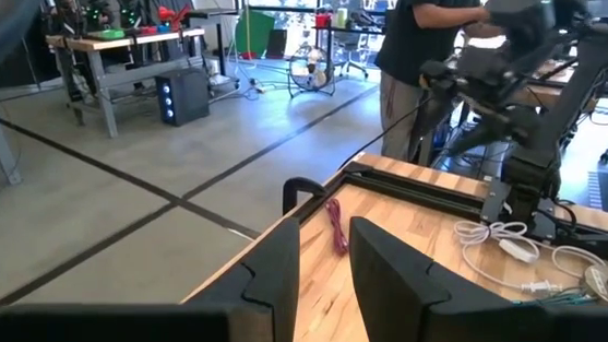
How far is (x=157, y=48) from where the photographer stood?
12.523 feet

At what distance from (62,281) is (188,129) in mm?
2119

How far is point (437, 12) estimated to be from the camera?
4.865 feet

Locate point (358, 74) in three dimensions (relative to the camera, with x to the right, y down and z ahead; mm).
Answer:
(797, -1409, 5229)

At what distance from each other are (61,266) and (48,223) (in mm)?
486

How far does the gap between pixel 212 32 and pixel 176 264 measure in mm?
3730

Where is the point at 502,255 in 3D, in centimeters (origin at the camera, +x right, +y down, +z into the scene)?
(35.5, 15.1, 63.8)

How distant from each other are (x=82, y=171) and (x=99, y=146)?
0.481 meters

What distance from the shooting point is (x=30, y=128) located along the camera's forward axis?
3.552 metres

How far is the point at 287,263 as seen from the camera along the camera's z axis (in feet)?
0.245

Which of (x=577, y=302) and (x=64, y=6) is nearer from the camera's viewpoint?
(x=577, y=302)

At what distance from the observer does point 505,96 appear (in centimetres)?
47.0

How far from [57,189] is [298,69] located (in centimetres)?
320.7

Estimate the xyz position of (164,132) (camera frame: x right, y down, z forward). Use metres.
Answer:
(-1.403, -0.382, 3.502)

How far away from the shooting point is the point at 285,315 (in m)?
0.072

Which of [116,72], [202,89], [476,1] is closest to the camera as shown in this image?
[476,1]

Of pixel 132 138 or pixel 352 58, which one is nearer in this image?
pixel 132 138

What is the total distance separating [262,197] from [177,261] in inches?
30.50

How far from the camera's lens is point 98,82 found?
313.8cm

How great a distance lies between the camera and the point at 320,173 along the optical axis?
2798mm

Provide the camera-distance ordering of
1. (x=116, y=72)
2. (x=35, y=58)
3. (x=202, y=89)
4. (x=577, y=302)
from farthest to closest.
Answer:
(x=35, y=58)
(x=202, y=89)
(x=116, y=72)
(x=577, y=302)

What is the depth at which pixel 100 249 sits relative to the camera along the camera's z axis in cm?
193.2
